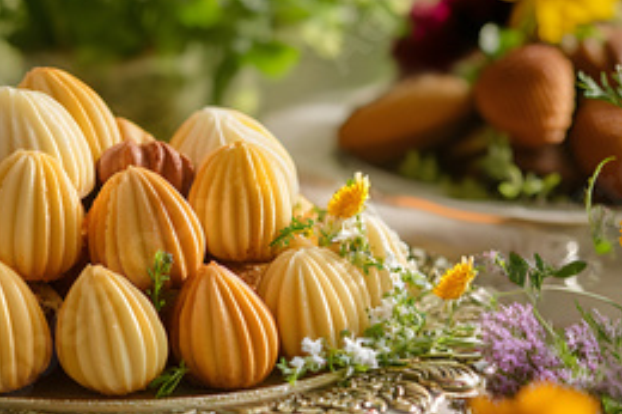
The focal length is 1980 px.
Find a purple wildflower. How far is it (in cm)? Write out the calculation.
Location: (517, 350)
Opposite edges: (498, 309), (532, 381)
Span in the image = sqrt((532 - 498)**2 + (381 - 309)**2) = 80 px
Actual span ~ 2.9 cm
Depth = focal length * actual span / span in the image = 1980 * 2.9 / 80 = 71.8 cm
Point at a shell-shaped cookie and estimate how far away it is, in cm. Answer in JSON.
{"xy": [25, 130], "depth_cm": 79.5}
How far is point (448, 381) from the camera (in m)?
0.735
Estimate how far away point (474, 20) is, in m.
1.096
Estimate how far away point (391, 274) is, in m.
0.787
